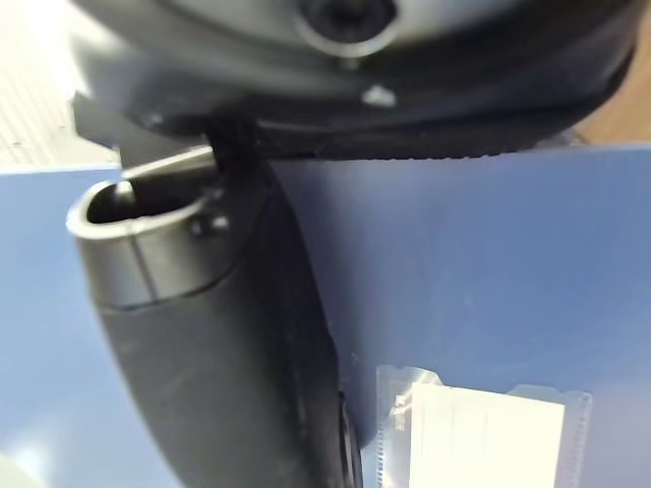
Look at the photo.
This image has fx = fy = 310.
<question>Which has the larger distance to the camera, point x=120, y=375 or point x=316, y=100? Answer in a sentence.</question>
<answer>The farther one is point x=120, y=375.</answer>
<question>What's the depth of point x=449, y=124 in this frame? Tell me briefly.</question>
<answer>Close to 2.1 inches.</answer>
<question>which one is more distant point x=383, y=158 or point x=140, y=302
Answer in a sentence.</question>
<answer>It's point x=383, y=158.</answer>
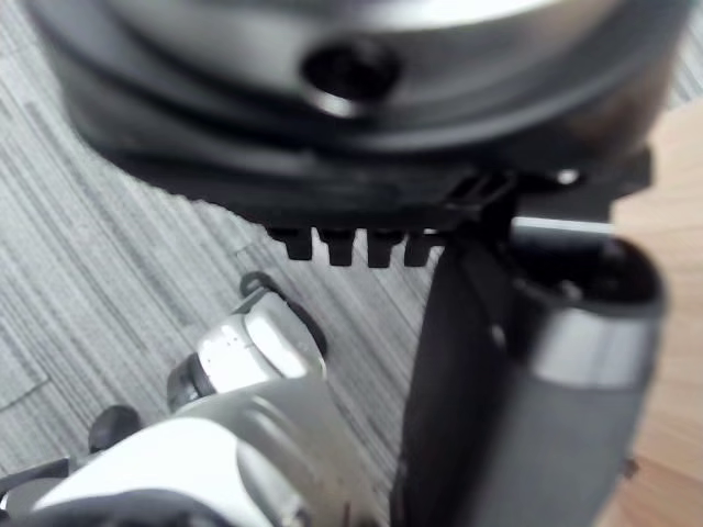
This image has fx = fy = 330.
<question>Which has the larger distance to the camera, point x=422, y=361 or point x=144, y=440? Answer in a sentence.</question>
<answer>The farther one is point x=144, y=440.</answer>
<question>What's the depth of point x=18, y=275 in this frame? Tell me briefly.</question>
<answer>Close to 18.8 inches.</answer>
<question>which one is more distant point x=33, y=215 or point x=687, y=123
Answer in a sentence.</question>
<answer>It's point x=33, y=215.</answer>
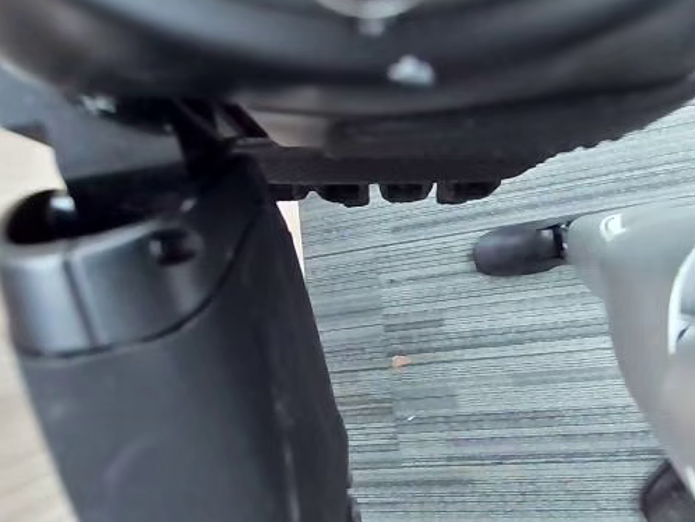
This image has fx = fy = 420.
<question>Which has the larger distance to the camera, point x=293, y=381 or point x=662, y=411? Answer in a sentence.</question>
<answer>The farther one is point x=662, y=411.</answer>
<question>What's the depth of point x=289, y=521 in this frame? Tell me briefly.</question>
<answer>Close to 2.4 inches.</answer>
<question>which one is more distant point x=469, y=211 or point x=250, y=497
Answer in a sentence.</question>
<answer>It's point x=469, y=211.</answer>
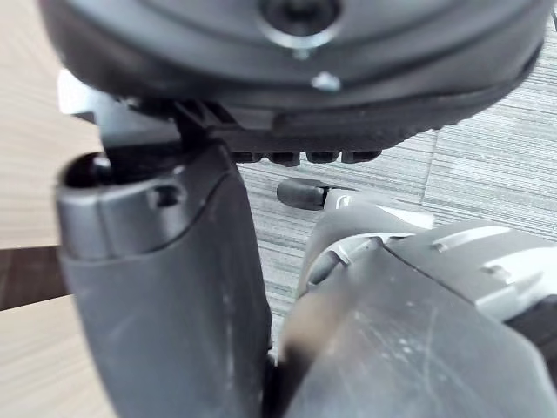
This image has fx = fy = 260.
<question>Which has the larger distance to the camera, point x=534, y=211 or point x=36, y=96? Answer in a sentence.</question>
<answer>The farther one is point x=534, y=211.</answer>
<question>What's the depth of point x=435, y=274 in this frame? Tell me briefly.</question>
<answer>Close to 3.6 inches.</answer>
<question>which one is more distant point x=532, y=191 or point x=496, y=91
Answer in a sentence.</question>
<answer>It's point x=532, y=191.</answer>
